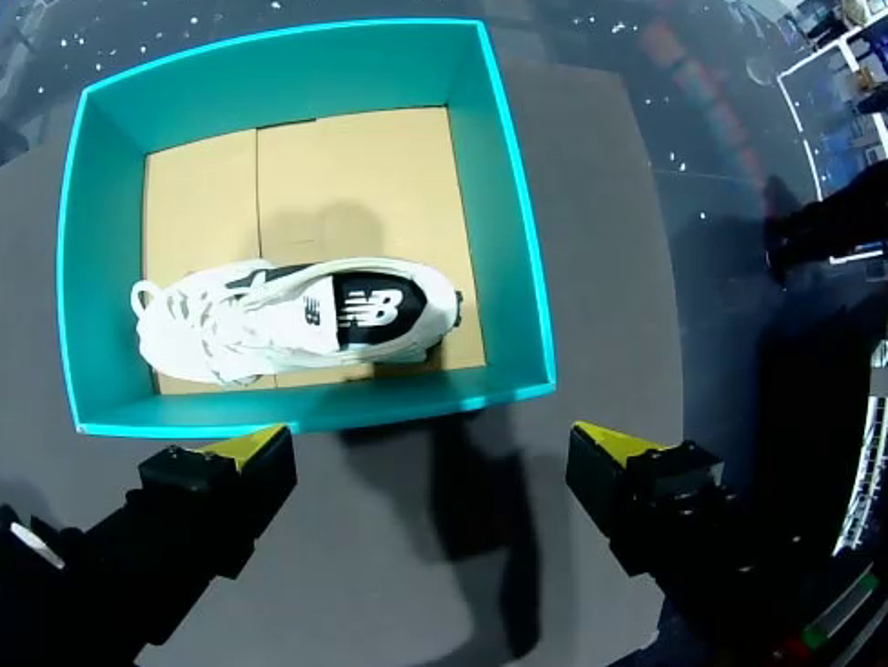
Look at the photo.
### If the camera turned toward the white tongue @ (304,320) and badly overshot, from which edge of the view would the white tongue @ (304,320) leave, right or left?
right

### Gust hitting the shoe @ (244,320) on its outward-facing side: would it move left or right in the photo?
right

